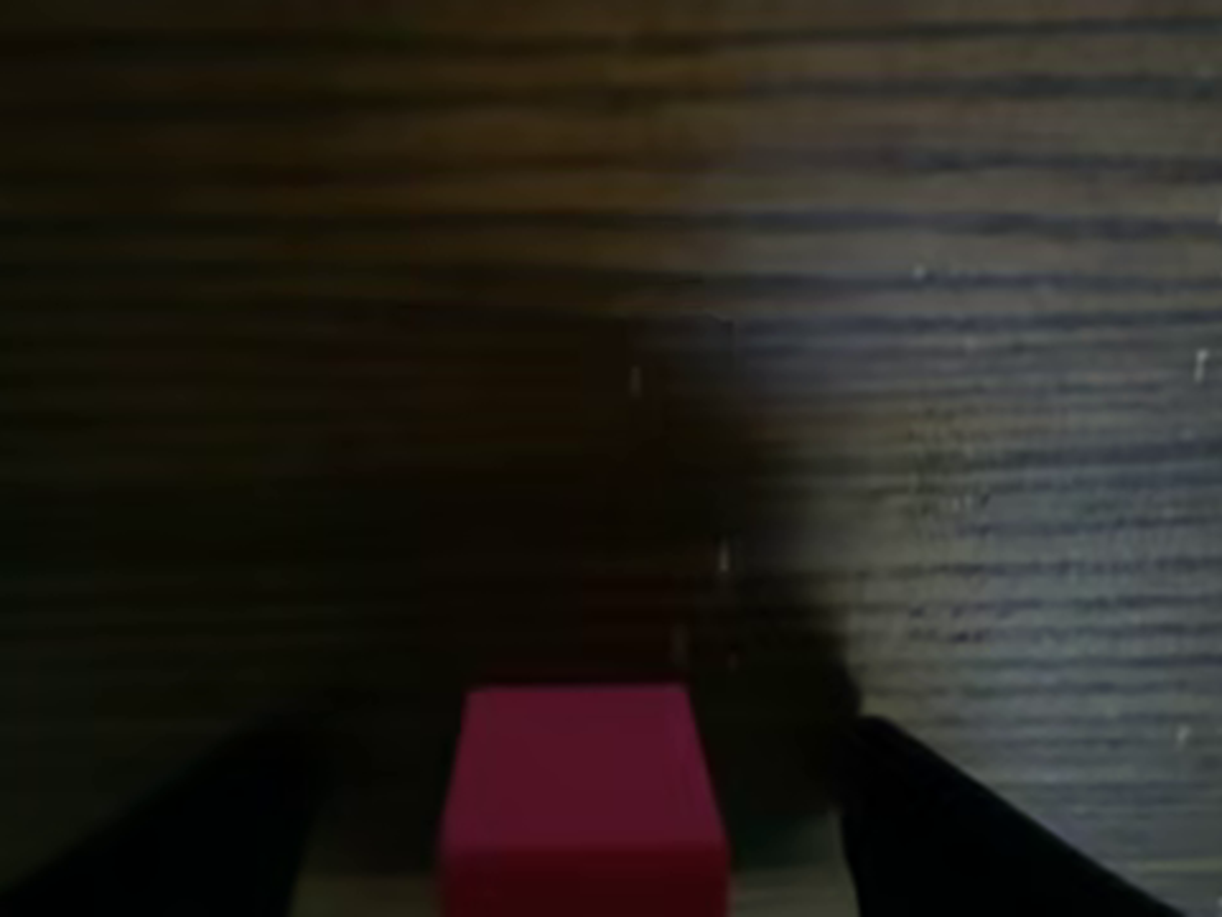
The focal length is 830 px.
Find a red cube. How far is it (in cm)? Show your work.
Position in the image: (579, 824)
Edges: (449, 801), (714, 801)
Size in pixels = 714 - 449 = 265 px
Physical size: about 2.4 cm
Distance = focal length * physical size / size in pixels = 830 * 2.4 / 265 = 7.5 cm
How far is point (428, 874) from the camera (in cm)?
10.3
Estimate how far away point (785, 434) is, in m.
0.089
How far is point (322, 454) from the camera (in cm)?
9.0
